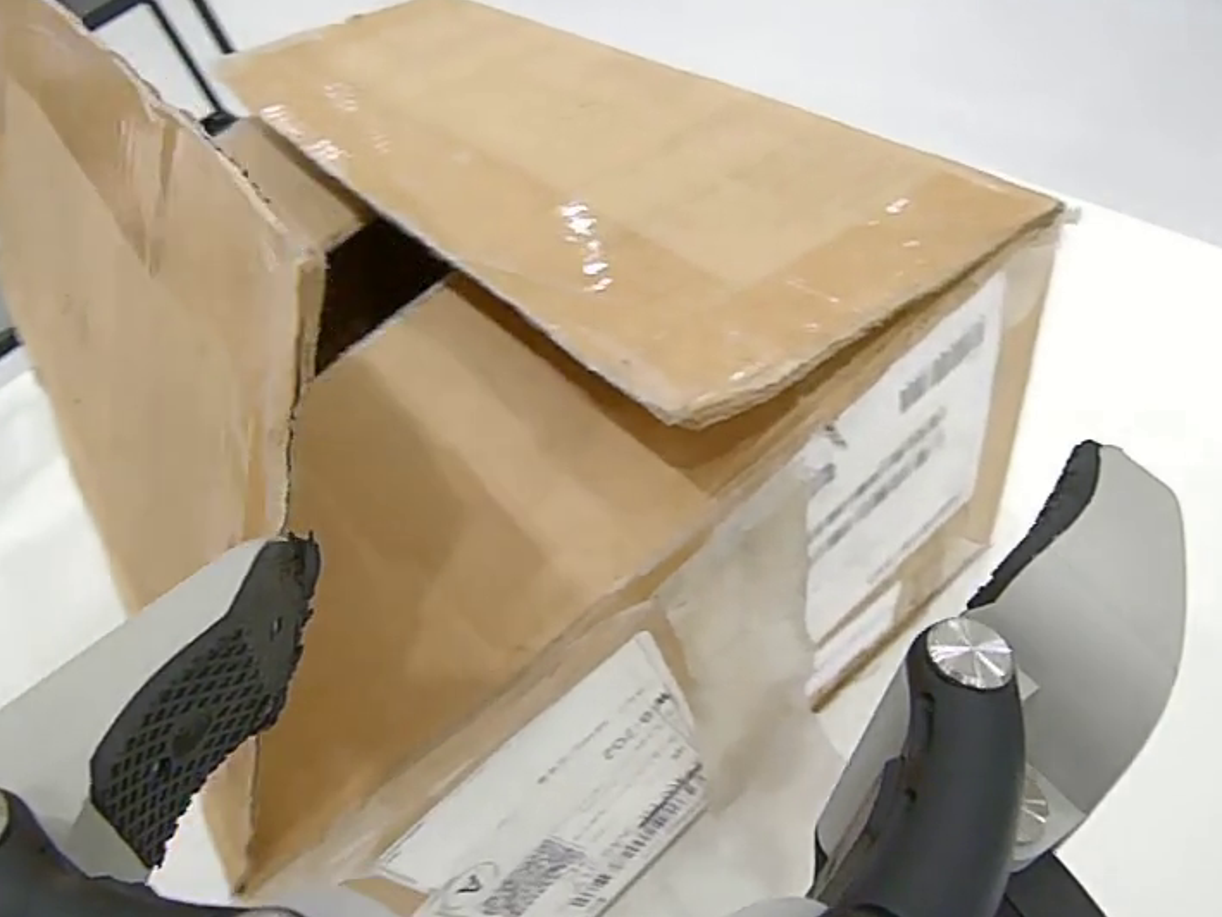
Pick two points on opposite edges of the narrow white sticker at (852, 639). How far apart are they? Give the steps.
Real span: about 4.3 cm
Edges: (806, 683), (902, 593)
Span in the image = sqrt((902 - 806)^2 + (683 - 593)^2) = 132 px
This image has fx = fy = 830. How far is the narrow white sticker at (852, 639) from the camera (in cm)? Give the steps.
Distance = focal length * real span / span in the image = 830 * 4.3 / 132 = 27.0 cm
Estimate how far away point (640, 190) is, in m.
0.227
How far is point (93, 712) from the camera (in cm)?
8.5
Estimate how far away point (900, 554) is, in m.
0.251
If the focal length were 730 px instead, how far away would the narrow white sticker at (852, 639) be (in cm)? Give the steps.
Distance = focal length * real span / span in the image = 730 * 4.3 / 132 = 23.8 cm
